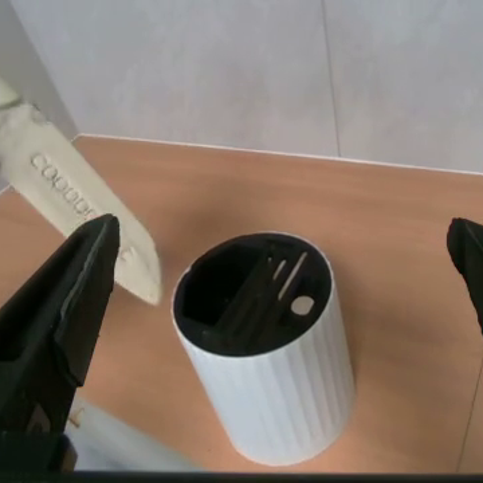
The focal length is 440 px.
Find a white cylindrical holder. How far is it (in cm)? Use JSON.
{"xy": [266, 348], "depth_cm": 35.0}
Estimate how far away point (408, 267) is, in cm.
64.8
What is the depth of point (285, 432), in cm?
40.5
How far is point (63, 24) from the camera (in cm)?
102.0
